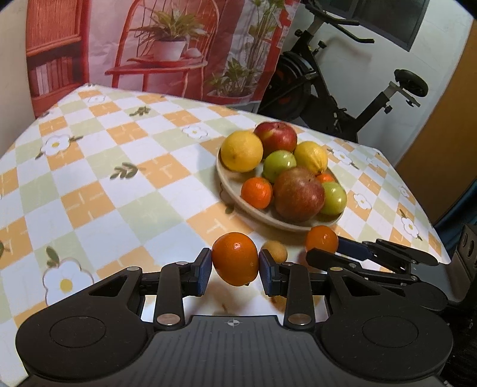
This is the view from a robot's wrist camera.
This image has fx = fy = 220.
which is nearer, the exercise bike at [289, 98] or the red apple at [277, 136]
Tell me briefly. The red apple is nearer the lens.
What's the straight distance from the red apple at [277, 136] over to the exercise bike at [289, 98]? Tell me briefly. I'd say 1138 mm.
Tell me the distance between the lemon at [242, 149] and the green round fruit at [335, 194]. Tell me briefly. Approximately 133 mm.
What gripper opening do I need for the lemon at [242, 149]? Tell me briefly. Maybe 56 mm.
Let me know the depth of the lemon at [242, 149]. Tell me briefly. Looks like 277 mm.
